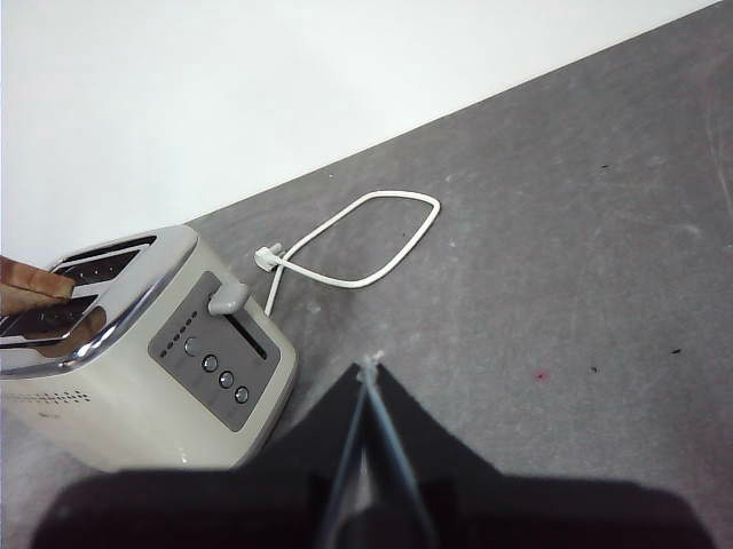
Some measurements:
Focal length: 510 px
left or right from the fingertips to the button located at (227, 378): left
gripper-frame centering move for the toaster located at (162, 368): 14.9 cm left / 12.2 cm down
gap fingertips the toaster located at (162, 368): 27.8 cm
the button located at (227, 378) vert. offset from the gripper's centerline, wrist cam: 15.1 cm down
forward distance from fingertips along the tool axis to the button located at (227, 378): 23.3 cm
